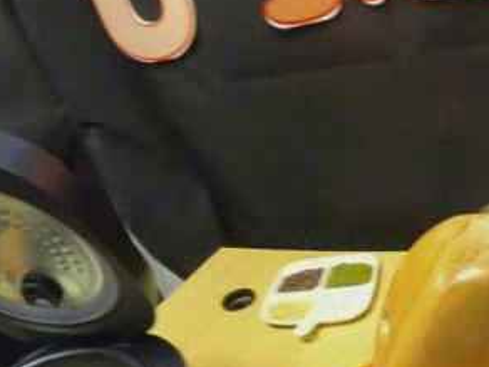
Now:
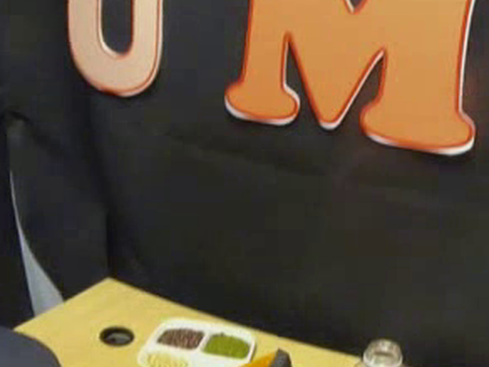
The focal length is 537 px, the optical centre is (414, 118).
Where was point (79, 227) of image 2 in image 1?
[184, 208]
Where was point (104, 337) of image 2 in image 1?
[225, 305]
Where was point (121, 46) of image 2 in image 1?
[153, 12]
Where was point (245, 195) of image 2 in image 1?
[325, 107]
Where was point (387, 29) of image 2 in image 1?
out of view
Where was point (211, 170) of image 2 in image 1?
[283, 94]
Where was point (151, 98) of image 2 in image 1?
[199, 49]
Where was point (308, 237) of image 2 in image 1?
[403, 130]
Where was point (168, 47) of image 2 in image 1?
out of view
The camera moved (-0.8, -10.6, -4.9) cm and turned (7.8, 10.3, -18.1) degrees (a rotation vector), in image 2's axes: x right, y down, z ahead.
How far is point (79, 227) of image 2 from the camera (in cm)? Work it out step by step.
Match in image 1: (184, 208)
Lens distortion: too large to triangulate
Depth ≈ 89.0 cm
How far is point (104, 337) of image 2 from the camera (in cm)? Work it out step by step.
Match in image 1: (225, 305)
Lens distortion: too large to triangulate
Depth ≈ 64.3 cm
